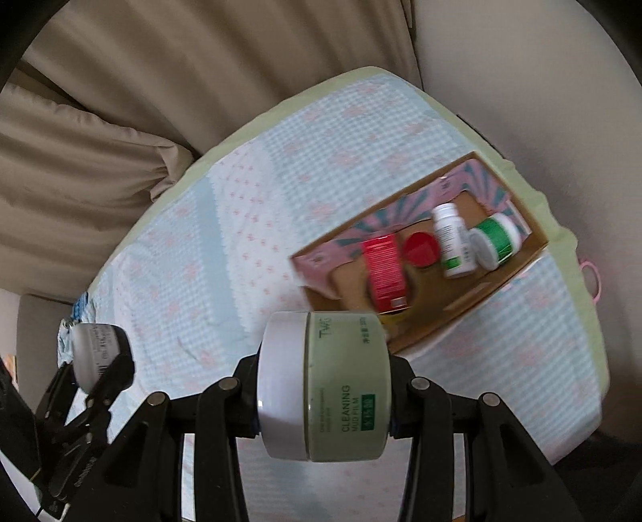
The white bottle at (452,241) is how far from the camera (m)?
0.313 m
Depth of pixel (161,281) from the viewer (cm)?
58.5 cm
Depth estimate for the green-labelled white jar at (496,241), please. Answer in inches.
10.6 in
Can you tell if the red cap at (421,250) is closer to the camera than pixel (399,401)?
No
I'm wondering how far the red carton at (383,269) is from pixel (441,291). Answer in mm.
110 mm
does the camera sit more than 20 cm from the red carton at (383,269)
Yes
